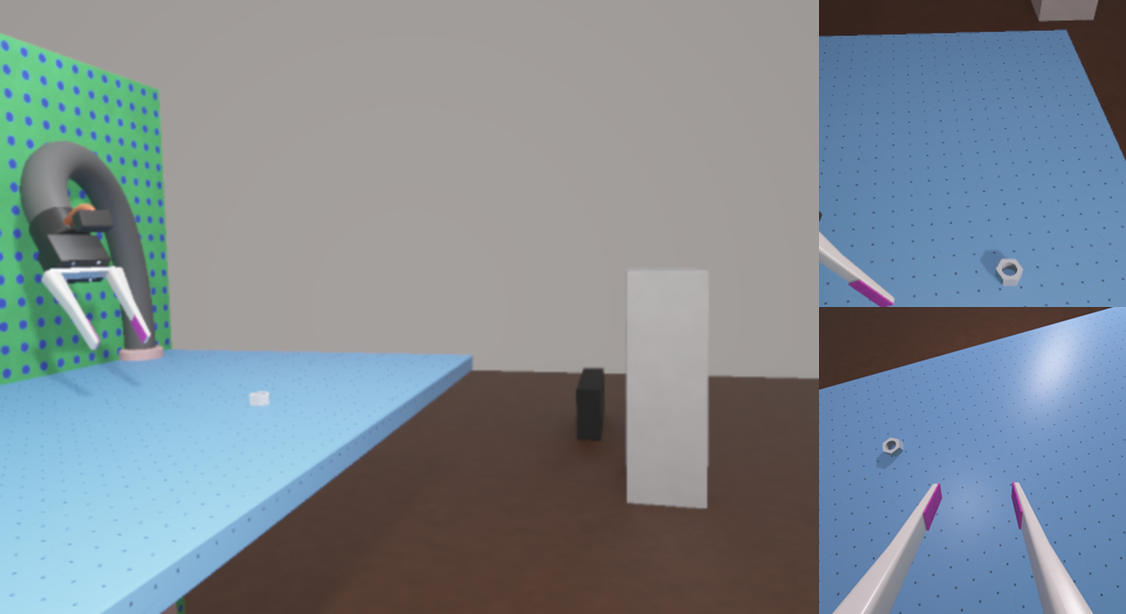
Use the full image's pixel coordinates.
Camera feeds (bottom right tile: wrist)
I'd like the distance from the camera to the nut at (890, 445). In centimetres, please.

about 27 centimetres

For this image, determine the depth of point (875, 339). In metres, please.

about 1.56 metres

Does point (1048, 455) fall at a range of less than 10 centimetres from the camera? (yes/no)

no

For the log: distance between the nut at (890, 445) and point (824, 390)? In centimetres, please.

about 21 centimetres

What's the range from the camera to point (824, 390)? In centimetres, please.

about 34 centimetres

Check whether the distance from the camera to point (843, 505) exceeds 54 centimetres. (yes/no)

no

